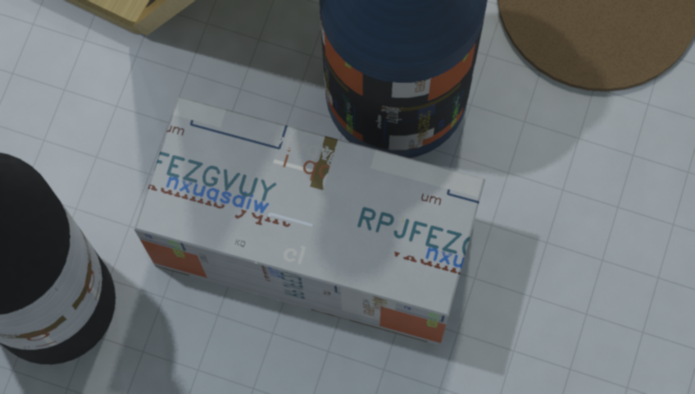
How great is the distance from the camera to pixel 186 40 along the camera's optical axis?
2.445ft

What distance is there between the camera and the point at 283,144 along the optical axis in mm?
657

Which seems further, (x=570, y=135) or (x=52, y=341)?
(x=570, y=135)

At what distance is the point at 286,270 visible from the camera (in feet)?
2.106

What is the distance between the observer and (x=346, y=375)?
0.699 meters

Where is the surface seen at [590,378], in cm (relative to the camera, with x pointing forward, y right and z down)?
(69.8, 11.2, 8.3)

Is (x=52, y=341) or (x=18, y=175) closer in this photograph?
(x=18, y=175)

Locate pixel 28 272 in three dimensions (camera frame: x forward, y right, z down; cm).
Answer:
(56.7, -11.9, 2.8)

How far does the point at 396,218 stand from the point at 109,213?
0.503 ft

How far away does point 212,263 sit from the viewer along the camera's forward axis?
67.0 cm

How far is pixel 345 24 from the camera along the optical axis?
60.6 centimetres

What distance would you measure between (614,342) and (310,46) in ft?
0.670

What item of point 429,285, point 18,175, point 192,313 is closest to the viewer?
point 18,175

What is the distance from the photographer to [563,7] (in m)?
0.744

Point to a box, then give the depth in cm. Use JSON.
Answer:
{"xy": [309, 220], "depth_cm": 64.7}

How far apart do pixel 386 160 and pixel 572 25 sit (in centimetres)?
14.4

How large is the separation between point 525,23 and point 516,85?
3.1cm

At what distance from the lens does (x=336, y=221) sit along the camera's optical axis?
0.647 meters
